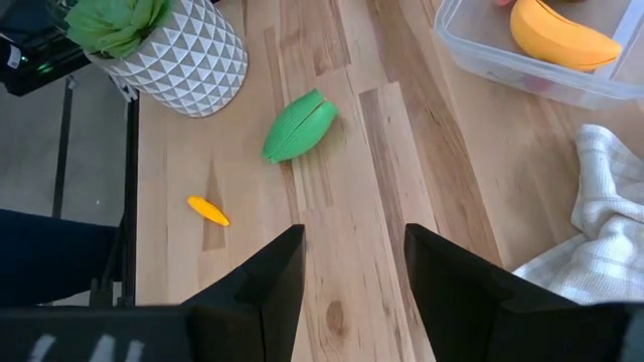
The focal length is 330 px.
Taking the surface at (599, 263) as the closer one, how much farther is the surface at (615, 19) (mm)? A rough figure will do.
51 mm
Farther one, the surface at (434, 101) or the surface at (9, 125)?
The surface at (9, 125)
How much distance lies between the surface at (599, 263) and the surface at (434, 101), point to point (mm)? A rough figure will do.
188 mm
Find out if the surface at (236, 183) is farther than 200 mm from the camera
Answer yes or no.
Yes
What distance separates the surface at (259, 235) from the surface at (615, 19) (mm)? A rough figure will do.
381 mm
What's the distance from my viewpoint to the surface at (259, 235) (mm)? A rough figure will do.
352 mm
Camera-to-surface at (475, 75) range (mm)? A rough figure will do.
314 mm
